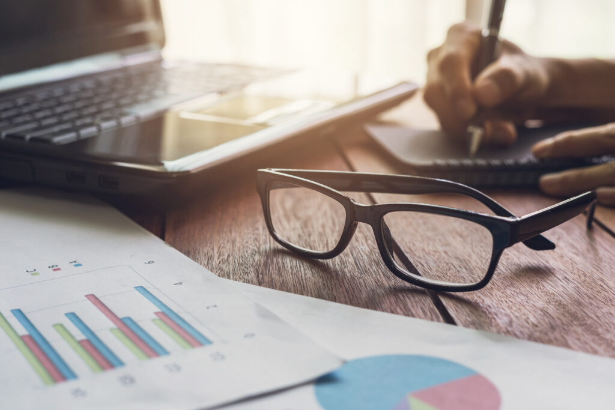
Operator: how long the eyeglasses at pixel (404,226) is? Measure in centimeters. Round it.
Robot: 14
Operator: Check the length of the eyeglasses temple arm at pixel (408,188). Measure in centimeters. Round it.
Robot: 13
Operator: How long is the eyeglasses frame at pixel (418,185) physically? Measure in centimeters. Round it.
Robot: 14
Operator: Estimate the physical length of the eyeglasses lens at pixel (438,247) from the picture. Measure in centimeters. Round it.
Robot: 5
